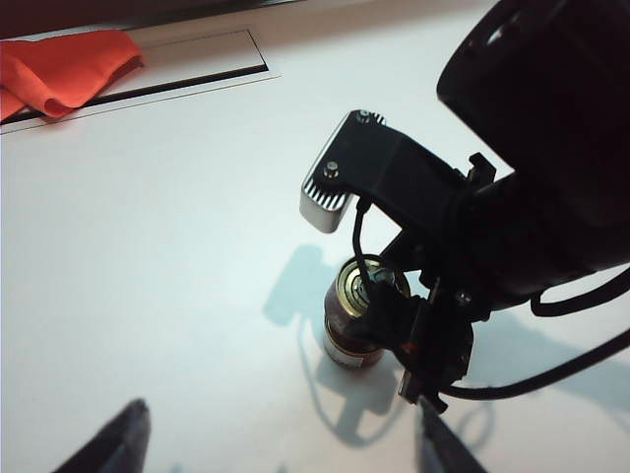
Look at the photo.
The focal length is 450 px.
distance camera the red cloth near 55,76 about 20.5 inches
